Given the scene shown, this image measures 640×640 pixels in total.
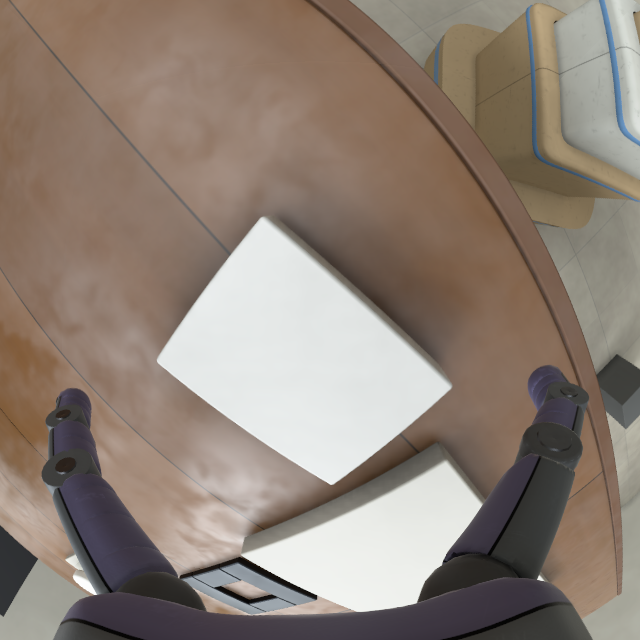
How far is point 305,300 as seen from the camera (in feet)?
0.45

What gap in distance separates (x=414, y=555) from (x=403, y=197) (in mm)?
258

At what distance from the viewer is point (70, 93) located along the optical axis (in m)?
0.12

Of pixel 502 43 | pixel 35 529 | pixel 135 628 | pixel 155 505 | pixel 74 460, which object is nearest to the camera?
pixel 135 628

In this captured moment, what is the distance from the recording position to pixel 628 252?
881 mm

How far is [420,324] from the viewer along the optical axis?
0.17m

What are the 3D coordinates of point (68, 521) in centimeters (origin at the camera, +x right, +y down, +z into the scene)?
(-5.8, 4.6, 5.0)

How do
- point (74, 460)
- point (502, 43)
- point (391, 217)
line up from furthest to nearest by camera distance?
1. point (502, 43)
2. point (391, 217)
3. point (74, 460)

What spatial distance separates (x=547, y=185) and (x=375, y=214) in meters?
0.72

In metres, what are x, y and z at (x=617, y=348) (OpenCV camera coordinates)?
(1.293, 0.124, 1.015)

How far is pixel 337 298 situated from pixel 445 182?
8.0cm

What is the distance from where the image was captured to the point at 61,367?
0.596ft

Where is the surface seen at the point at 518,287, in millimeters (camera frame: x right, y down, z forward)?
(110, -18, 159)

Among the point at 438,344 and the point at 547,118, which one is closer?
the point at 438,344

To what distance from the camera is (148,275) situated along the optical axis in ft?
0.53

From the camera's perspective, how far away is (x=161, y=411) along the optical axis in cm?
18.9

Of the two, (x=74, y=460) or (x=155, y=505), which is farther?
(x=155, y=505)

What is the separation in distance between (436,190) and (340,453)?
14.3 cm

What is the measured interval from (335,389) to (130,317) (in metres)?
0.12

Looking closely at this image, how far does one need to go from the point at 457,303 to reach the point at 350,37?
0.489 ft

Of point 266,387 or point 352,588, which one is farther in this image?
point 352,588

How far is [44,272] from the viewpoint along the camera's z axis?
159 millimetres

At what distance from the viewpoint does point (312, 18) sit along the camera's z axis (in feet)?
0.38
